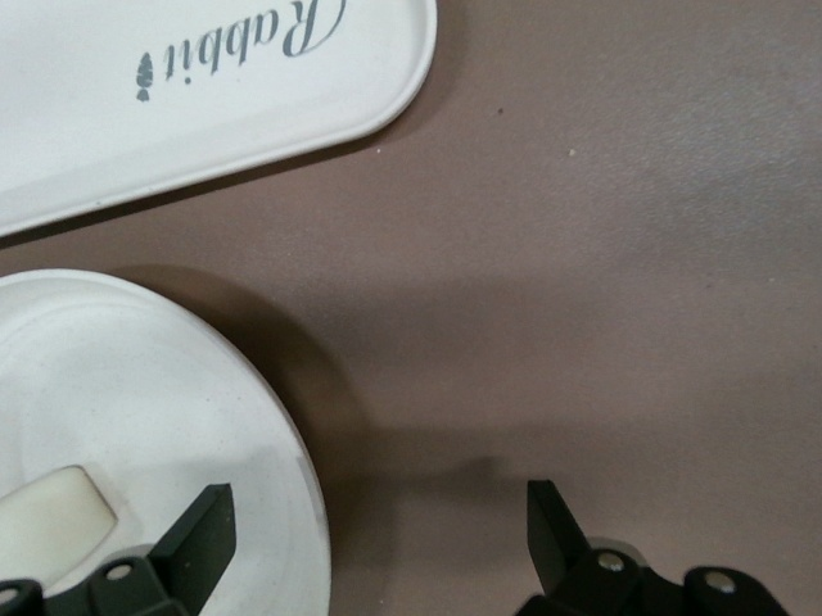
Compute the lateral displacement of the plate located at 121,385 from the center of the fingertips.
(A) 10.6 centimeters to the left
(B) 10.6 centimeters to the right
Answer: A
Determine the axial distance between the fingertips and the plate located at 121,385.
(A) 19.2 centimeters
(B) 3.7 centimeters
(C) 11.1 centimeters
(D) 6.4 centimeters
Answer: B
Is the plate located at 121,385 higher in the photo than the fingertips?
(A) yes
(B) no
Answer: A
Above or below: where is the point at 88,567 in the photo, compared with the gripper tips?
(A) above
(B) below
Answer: B
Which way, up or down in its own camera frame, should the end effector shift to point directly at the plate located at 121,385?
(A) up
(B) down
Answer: A
